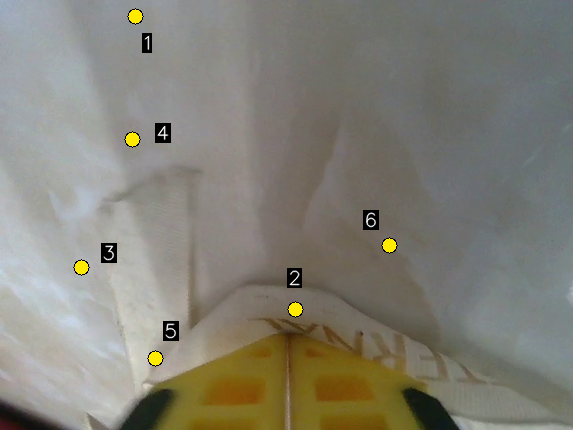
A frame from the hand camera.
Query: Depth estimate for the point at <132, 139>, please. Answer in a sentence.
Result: The depth is 7.0 centimetres.
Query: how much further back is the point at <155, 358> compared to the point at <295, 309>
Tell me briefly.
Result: Something like 4.1 centimetres.
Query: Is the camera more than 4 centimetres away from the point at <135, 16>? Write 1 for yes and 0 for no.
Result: 1
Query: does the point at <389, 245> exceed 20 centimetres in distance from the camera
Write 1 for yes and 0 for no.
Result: 0
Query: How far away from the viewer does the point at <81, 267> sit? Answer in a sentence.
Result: That's 10.2 centimetres.
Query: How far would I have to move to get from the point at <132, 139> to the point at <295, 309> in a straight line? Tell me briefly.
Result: About 5.1 centimetres apart.
